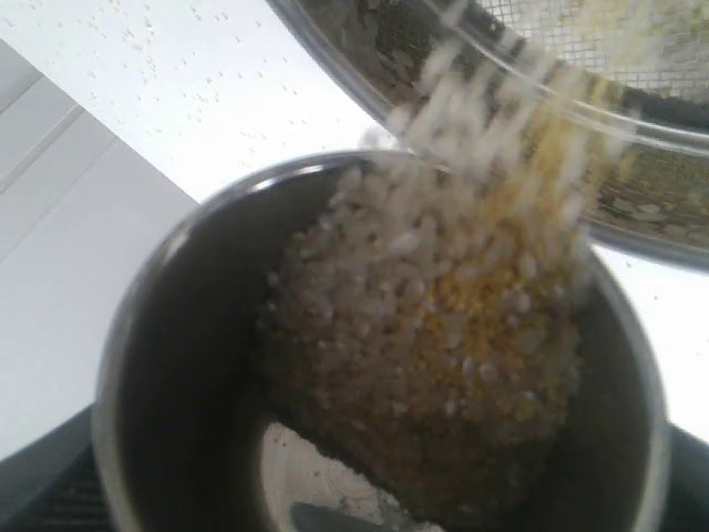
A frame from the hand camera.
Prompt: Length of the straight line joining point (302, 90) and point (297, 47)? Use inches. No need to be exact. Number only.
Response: 1

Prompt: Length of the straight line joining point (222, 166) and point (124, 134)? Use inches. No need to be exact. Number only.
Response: 3

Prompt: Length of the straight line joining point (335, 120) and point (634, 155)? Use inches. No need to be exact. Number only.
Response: 5

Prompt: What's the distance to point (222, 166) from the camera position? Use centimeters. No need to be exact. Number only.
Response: 35

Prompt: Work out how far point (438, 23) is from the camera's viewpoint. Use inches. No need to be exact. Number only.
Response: 6

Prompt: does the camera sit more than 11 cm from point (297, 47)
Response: yes

